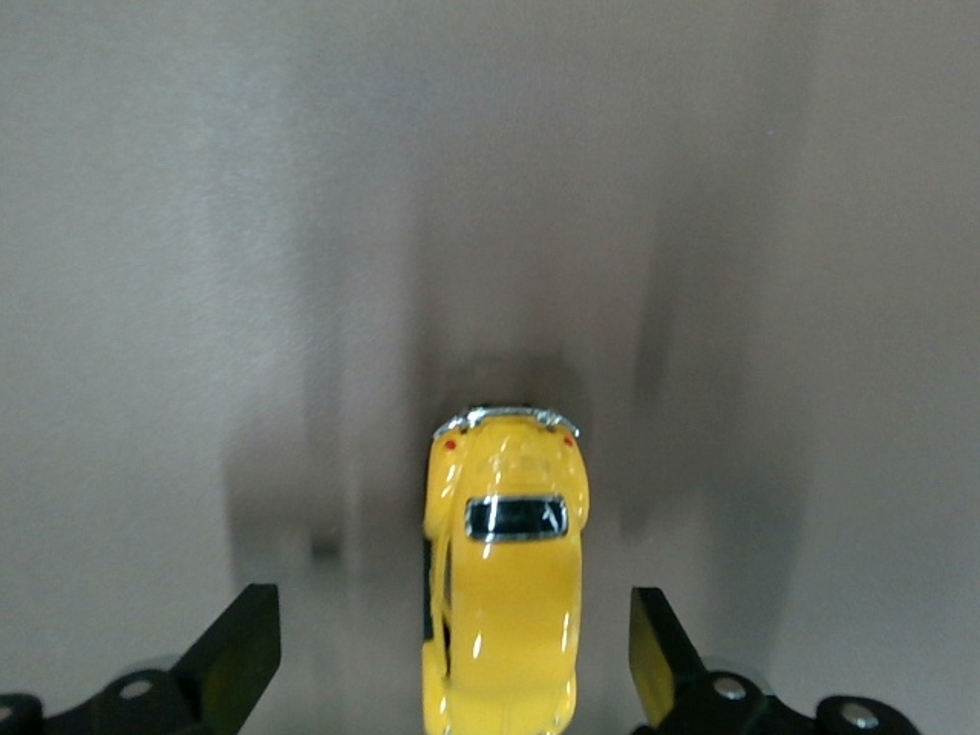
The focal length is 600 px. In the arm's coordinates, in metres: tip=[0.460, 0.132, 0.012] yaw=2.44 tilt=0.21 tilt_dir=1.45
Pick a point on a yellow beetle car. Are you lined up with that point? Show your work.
Yellow beetle car: at (509, 483)
Going straight down, the gripper lands at: (457, 598)
Error right in the picture ≈ 0.013 m
Error up in the picture ≈ 0.041 m
Picture right, in the arm's axes = (cos(yaw), sin(yaw)) = (cos(2.44), sin(2.44)) = (-0.764, 0.645)
Picture up, in the arm's axes = (-sin(yaw), cos(yaw)) = (-0.645, -0.764)
Move = error right × picture right + error up × picture up = 0.013 × (-0.764, 0.645) + 0.041 × (-0.645, -0.764) = (-0.036, -0.023) m
New position = tip + move = (0.460, 0.132) + (-0.036, -0.023) = (0.424, 0.109) m
Distance to move = √((-0.036)² + (-0.023)²) = 0.043 m
Lined up (within 0.02 m)? 0.043 ≥ 0.02, so no
